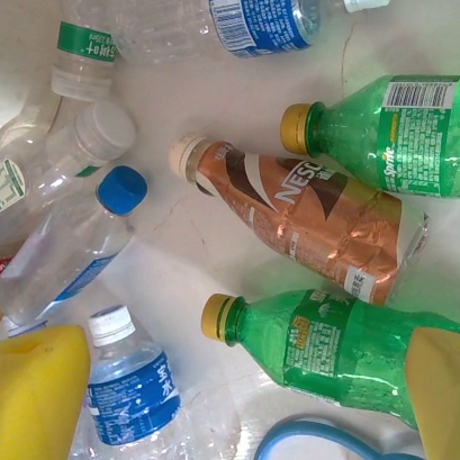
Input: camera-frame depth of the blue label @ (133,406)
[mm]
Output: Roughly 313mm from the viewpoint.
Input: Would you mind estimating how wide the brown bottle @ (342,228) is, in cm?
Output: Something like 5.1cm.
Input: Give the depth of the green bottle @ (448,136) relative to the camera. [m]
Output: Approximately 0.194m.
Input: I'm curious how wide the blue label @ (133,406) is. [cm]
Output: Looks like 6.1cm.
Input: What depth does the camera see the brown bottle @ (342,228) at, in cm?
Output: Roughly 21.9cm.
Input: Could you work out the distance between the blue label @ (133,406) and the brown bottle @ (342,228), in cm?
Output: Roughly 20.8cm in a straight line.
